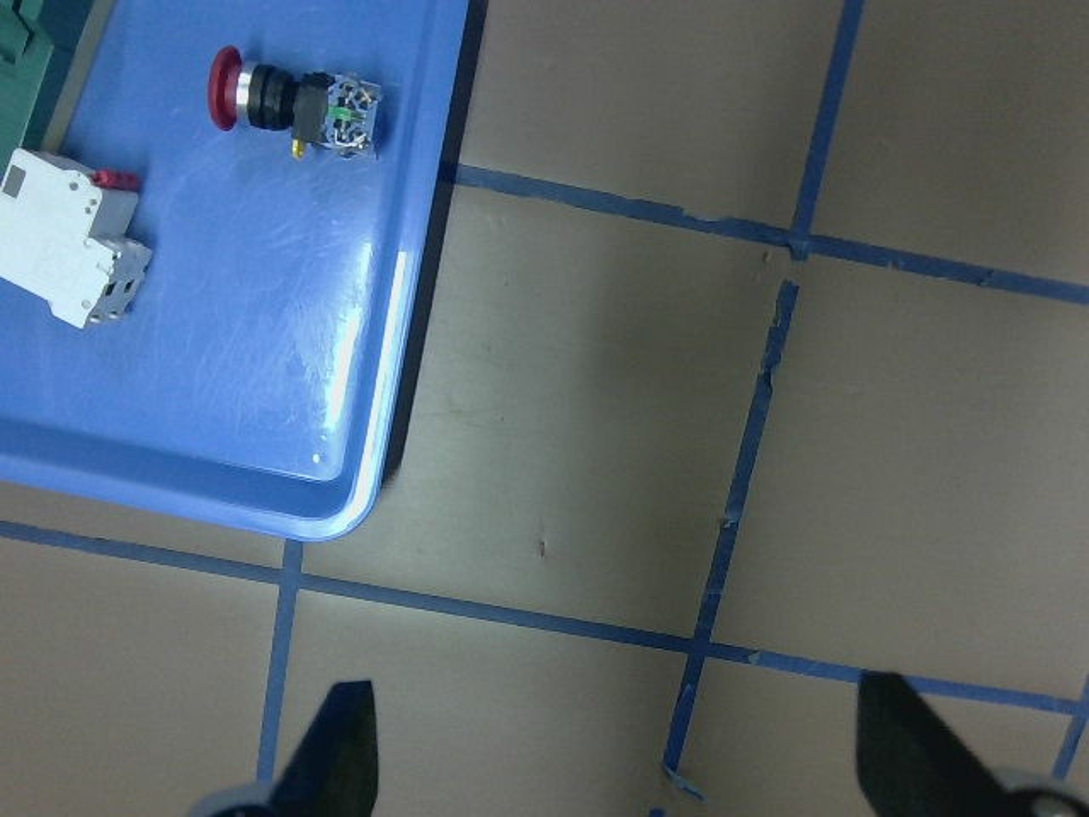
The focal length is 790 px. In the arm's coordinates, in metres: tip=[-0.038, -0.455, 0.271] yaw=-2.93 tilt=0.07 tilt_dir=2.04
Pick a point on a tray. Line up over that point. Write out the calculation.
Tray: at (232, 404)
Spot straight below the gripper: (565, 425)
Error right in the picture: about -0.180 m
Error up in the picture: about 0.017 m
Picture right, in the arm's axes = (cos(yaw), sin(yaw)) = (cos(-2.93), sin(-2.93)) = (-0.978, -0.210)
Picture up, in the arm's axes = (-sin(yaw), cos(yaw)) = (0.210, -0.978)
Move = error right * picture right + error up * picture up = -0.180 * (-0.978, -0.210) + 0.017 * (0.210, -0.978) = (0.180, 0.021) m
Target = tip + move = (-0.038, -0.455) + (0.180, 0.021) = (0.142, -0.434) m
Length of the move = sqrt(0.180^2 + 0.021^2) = 0.181 m
Already lined up (within 0.02 m)? 0.181 >= 0.02, so no
